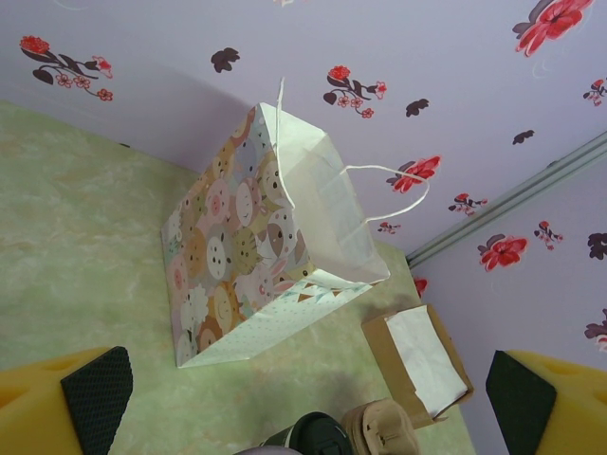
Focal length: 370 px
Q: What distance separates pixel (545, 271) from the camera?
A. 0.21 m
B. 0.41 m
C. 0.82 m
D. 0.10 m
A: C. 0.82 m
Q: Pixel (413, 82) is how far from the camera?
A. 0.61 m
B. 1.34 m
A: A. 0.61 m
Q: distance from camera to pixel (297, 295)?
A. 0.24 m
B. 0.55 m
C. 0.36 m
D. 0.15 m
A: C. 0.36 m
Q: Estimate depth: pixel (198, 195).
A. 0.48 m
B. 0.98 m
C. 1.99 m
D. 0.24 m
A: A. 0.48 m
Q: Depth to pixel (334, 100), please.
A. 3.49 m
B. 1.09 m
C. 0.61 m
D. 1.95 m
A: C. 0.61 m
Q: checking depth order, pixel (274, 249) or pixel (85, 119) nearer the camera?
A. pixel (274, 249)
B. pixel (85, 119)
A: A. pixel (274, 249)
